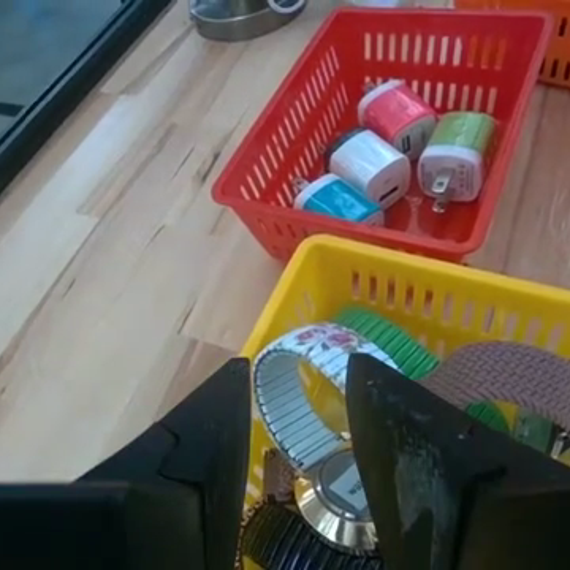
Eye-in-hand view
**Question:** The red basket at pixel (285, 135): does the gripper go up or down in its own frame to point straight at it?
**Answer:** up

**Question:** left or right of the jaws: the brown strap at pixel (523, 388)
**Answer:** right

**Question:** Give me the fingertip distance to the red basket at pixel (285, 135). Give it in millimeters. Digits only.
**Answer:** 182

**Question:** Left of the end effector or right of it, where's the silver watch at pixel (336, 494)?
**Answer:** right

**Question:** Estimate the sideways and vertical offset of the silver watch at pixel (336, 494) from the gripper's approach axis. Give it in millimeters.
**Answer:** right by 14, down by 58

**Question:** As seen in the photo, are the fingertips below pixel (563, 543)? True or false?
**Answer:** false

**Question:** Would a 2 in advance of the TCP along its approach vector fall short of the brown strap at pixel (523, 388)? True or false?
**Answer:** false

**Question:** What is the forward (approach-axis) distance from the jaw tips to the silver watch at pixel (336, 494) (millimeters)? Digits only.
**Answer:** 30

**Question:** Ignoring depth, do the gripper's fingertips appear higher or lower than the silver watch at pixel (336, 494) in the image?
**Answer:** higher

